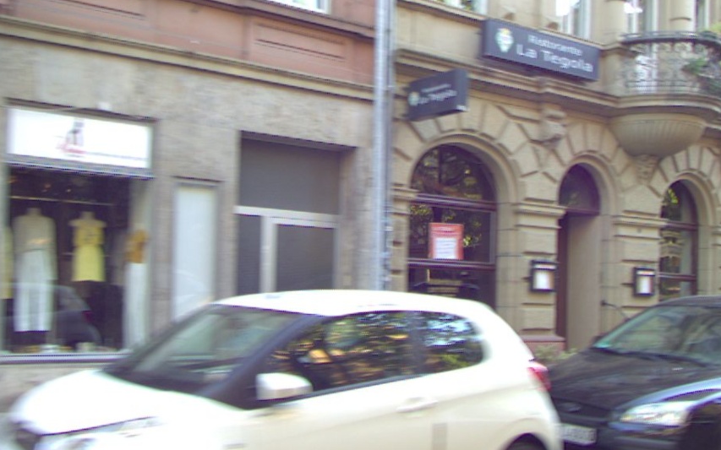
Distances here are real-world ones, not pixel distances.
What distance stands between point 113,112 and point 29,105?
96cm

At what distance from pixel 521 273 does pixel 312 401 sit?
356 inches

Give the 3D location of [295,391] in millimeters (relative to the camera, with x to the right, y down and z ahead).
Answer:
(-332, 812, 4188)

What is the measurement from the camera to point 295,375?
4.30 m

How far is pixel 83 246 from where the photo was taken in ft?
31.0

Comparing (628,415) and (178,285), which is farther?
(178,285)

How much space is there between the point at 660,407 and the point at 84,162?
6.09 metres

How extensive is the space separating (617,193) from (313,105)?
6.17 meters

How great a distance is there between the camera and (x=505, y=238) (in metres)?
13.0

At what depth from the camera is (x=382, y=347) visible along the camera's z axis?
488 cm

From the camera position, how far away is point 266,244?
34.4 ft

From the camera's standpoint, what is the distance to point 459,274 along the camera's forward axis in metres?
13.8

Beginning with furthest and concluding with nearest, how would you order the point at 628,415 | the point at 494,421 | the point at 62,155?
the point at 62,155, the point at 628,415, the point at 494,421

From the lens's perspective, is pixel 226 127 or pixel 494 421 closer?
pixel 494 421

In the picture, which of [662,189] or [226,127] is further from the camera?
[662,189]

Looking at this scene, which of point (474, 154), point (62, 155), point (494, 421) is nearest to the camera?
point (494, 421)

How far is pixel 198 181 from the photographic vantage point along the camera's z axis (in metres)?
9.72

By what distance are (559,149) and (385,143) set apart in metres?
3.45

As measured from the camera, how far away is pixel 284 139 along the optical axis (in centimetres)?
1077

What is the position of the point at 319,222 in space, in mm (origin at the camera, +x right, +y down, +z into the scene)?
(-551, -27, 11057)

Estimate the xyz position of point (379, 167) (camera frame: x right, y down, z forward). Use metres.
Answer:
(0.24, -0.73, 11.16)

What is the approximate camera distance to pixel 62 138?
8.70m

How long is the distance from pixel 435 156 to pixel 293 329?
1023cm
